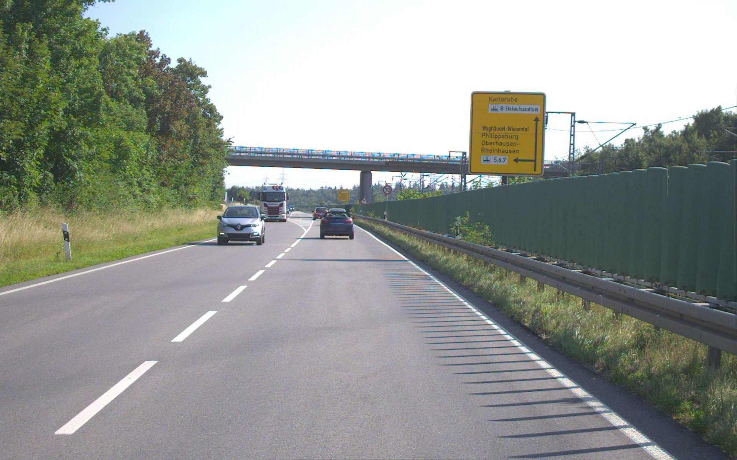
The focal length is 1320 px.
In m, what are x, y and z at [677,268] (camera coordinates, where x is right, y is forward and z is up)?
(3.09, 13.04, -0.43)

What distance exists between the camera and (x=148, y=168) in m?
63.7

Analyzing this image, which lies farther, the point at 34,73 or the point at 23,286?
the point at 34,73

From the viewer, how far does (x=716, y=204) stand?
11787mm

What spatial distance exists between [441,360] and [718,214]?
309 cm

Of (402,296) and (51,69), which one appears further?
(51,69)

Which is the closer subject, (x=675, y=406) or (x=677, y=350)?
(x=675, y=406)

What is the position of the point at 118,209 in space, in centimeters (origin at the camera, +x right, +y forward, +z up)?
(-1047, 5575, 66)

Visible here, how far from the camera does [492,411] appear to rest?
9.83 m

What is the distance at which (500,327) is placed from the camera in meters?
16.7

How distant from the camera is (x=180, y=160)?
75889mm

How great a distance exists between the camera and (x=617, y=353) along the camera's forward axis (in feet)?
43.5

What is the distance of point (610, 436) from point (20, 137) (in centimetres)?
3266

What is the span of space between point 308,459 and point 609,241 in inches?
362

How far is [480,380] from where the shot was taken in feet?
38.4

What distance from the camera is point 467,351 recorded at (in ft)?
45.8

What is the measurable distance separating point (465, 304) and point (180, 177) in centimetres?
5867

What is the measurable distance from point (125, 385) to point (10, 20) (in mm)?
38324

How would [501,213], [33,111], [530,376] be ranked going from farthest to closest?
[33,111], [501,213], [530,376]

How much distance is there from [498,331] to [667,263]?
3.08 m

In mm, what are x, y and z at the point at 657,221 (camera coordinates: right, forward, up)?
(3047, 13766, 43)

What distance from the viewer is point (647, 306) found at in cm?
1315

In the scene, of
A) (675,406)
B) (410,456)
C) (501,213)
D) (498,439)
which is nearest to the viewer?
(410,456)
